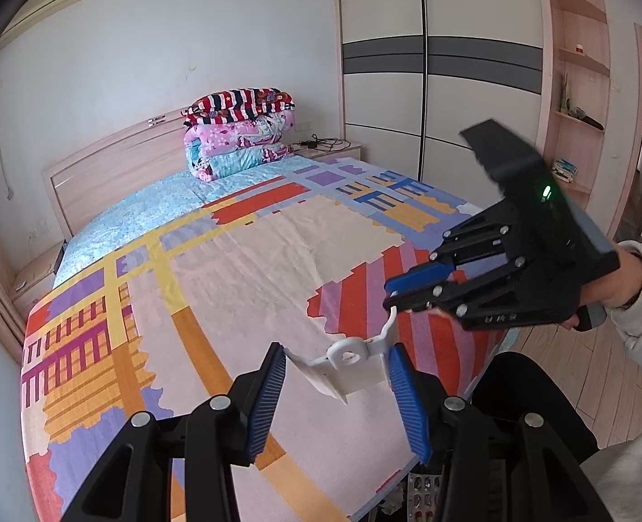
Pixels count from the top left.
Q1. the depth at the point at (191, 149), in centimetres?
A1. Roughly 156.8 centimetres.

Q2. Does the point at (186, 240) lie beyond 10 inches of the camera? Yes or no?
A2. Yes.

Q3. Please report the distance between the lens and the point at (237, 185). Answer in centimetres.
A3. Roughly 136.8 centimetres.

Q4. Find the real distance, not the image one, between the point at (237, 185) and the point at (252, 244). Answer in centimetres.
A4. Roughly 110.8 centimetres.

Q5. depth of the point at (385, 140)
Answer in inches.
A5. Roughly 82.1 inches.

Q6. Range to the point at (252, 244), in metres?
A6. Roughly 0.381 metres.

